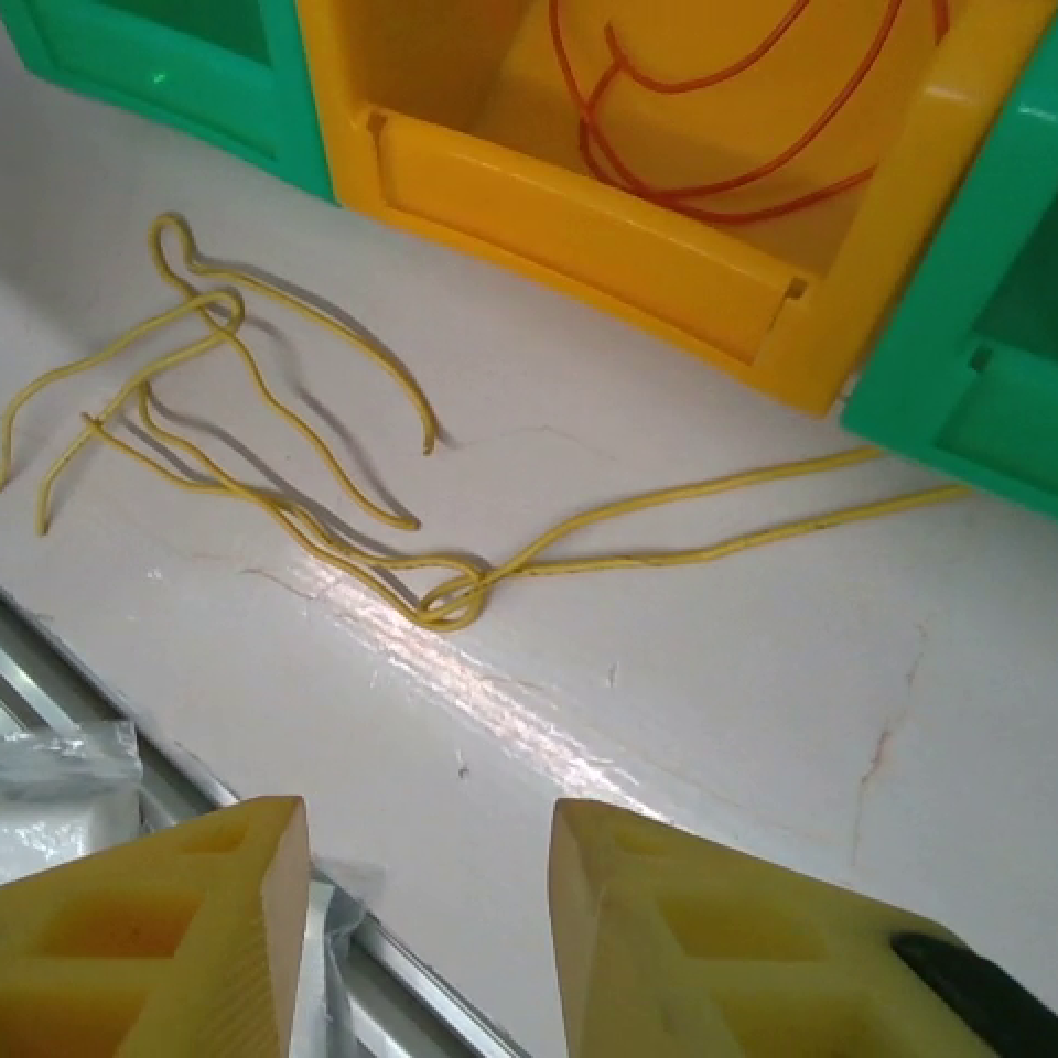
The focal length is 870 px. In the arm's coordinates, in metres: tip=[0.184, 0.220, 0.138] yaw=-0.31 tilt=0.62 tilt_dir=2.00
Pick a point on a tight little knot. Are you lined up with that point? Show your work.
Tight little knot: pixel (461, 596)
Where the gripper would land, going straight down: (652, 659)
Offset right in the picture ≈ -0.049 m
Offset up in the picture ≈ 0.014 m
Picture right, in the arm's axes = (cos(yaw), sin(yaw)) = (cos(-0.31), sin(-0.31)) = (0.952, -0.305)
Picture up, in the arm's axes = (-sin(yaw), cos(yaw)) = (0.305, 0.952)
Move = offset right × picture right + offset up × picture up = -0.049 × (0.952, -0.305) + 0.014 × (0.305, 0.952) = (-0.042, 0.028) m
Goal = tip + move = (0.184, 0.220) + (-0.042, 0.028) = (0.142, 0.248) m
Distance to move = √((-0.042)² + 0.028²) = 0.050 m
Lined up (within 0.02 m)? 0.050 ≥ 0.02, so no
